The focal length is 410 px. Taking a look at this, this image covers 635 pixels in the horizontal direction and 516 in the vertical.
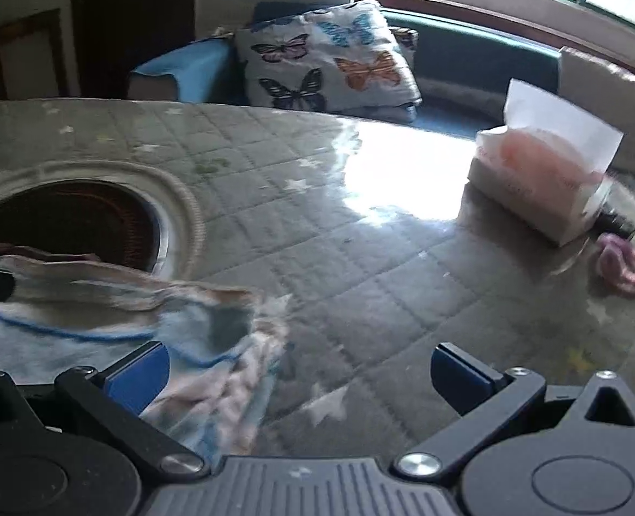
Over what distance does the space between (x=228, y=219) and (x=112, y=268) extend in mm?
111

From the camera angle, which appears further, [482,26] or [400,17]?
[482,26]

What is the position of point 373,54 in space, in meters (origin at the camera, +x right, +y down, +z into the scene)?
(0.205, -0.726, 1.307)

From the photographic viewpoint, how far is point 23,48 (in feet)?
6.06

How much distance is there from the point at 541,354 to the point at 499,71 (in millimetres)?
1616

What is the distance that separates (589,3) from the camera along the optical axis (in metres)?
1.70

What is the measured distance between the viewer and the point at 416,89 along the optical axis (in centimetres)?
134.4

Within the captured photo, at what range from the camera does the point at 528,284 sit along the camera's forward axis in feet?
0.86

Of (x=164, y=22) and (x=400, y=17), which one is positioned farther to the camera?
(x=164, y=22)

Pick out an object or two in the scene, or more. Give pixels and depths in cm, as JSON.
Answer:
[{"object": "tissue pack", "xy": [540, 175], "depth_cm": 30.0}]

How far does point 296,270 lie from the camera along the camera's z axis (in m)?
0.26

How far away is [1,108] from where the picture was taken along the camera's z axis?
51.1 centimetres

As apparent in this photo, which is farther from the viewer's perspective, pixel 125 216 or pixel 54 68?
pixel 54 68

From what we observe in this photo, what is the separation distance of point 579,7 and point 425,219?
8.204ft

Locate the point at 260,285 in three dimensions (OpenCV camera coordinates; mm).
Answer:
(-35, 17, 246)

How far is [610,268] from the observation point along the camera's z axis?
26.9 centimetres

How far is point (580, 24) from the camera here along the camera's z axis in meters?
1.72

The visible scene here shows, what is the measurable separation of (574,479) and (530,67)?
71.05 inches
